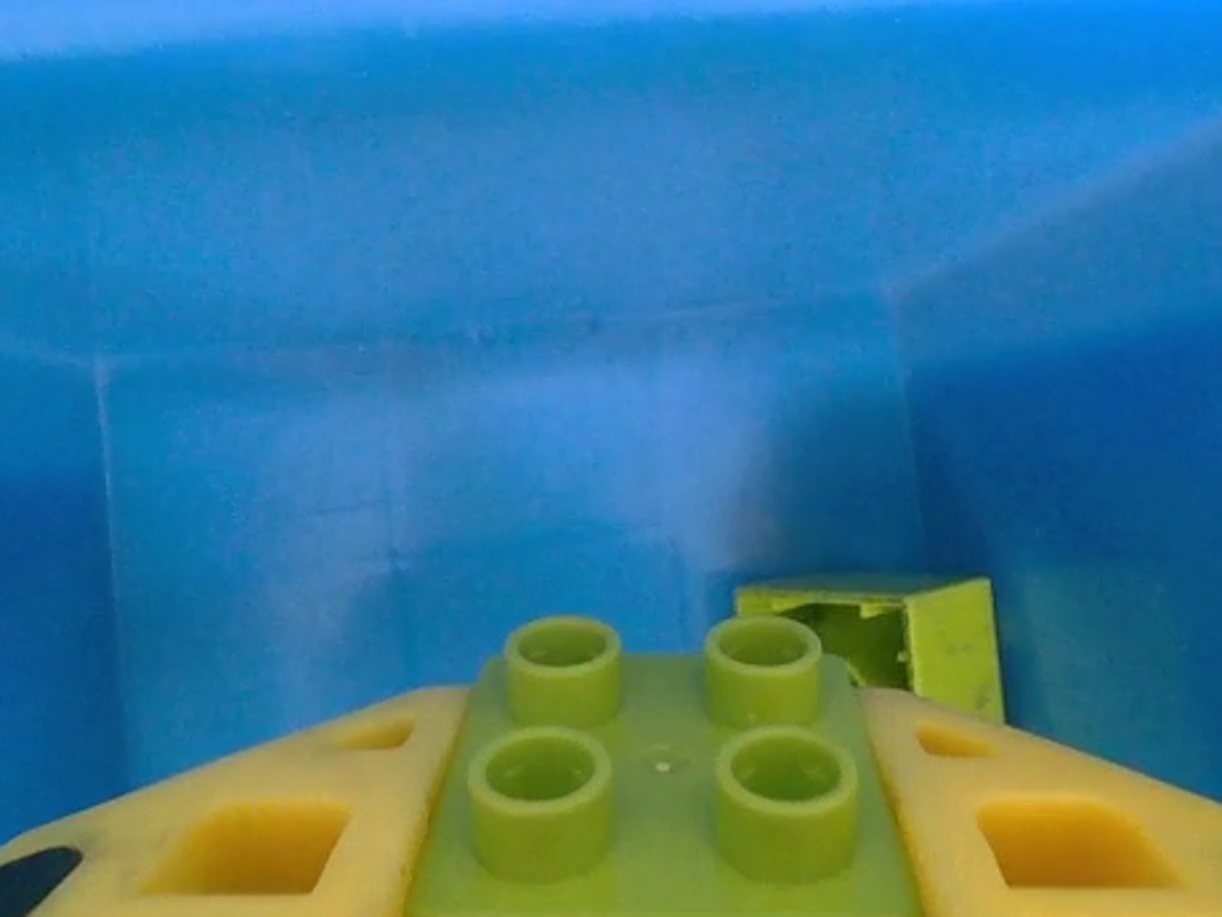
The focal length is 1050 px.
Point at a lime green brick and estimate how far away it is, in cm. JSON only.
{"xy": [737, 862], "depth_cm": 6.6}
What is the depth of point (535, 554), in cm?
15.9
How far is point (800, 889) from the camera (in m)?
0.065
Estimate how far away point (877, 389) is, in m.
0.167
